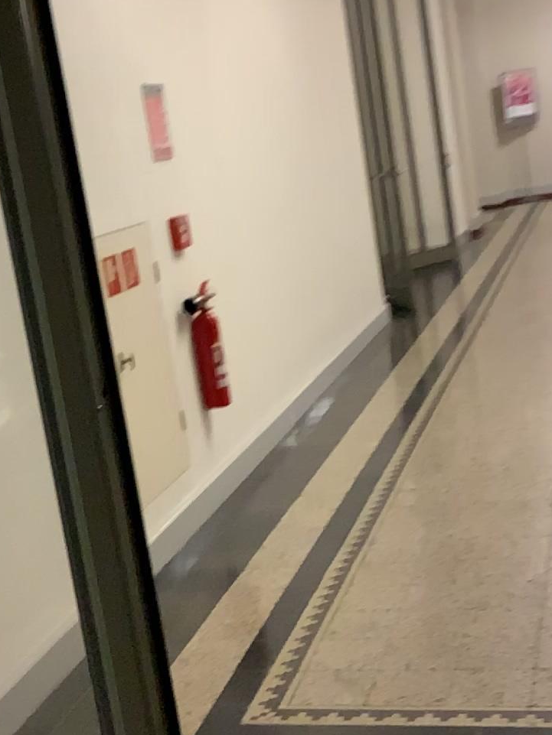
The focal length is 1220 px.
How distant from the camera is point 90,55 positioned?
170 inches

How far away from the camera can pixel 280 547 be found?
14.3 feet

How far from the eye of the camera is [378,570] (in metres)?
4.02

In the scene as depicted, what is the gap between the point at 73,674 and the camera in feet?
5.73

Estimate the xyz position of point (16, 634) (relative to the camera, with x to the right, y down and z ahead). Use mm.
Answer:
(-711, 731, 3324)

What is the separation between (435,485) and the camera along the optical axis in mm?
4812

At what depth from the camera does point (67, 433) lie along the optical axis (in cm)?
170

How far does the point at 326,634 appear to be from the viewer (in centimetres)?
359

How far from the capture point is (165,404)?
15.4ft

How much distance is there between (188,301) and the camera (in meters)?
4.90
